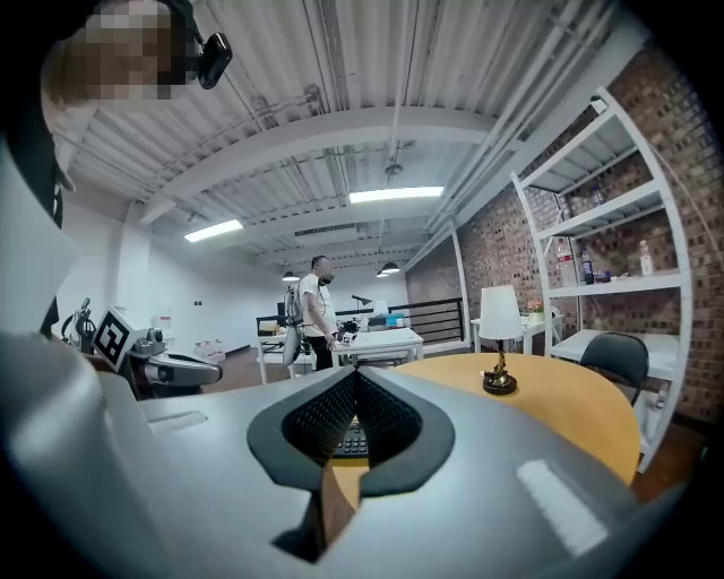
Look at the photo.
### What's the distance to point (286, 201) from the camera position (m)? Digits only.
2.80

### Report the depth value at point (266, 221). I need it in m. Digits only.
3.30

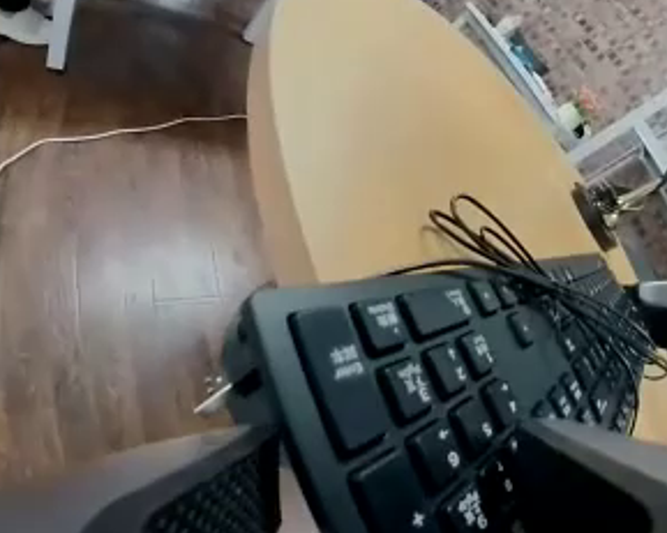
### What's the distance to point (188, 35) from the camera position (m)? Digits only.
1.23

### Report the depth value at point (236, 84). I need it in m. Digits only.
1.27

